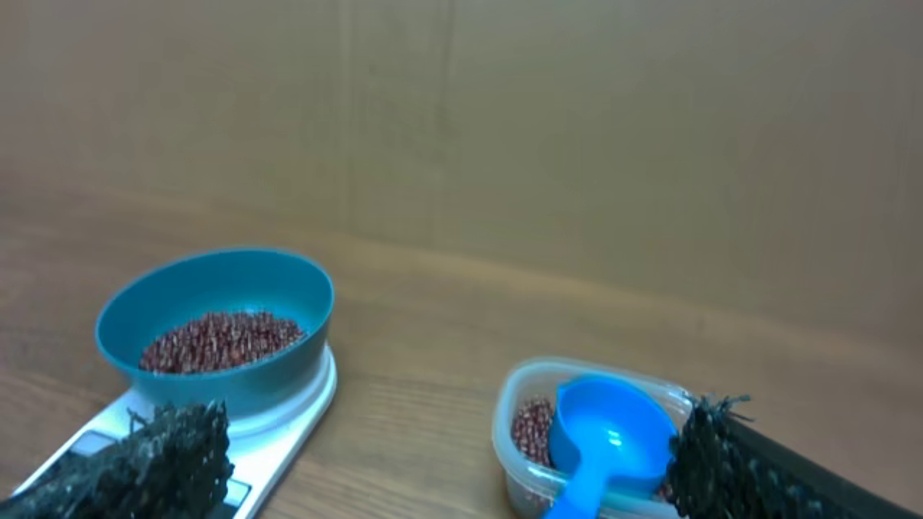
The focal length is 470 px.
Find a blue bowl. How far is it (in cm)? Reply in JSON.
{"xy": [232, 280], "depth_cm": 44.1}
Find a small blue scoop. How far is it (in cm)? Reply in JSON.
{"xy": [613, 430], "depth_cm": 36.7}
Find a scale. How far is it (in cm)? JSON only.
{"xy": [267, 434], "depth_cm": 35.2}
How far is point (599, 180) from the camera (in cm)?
59.0
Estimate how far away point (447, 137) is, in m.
0.612
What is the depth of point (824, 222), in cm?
54.7
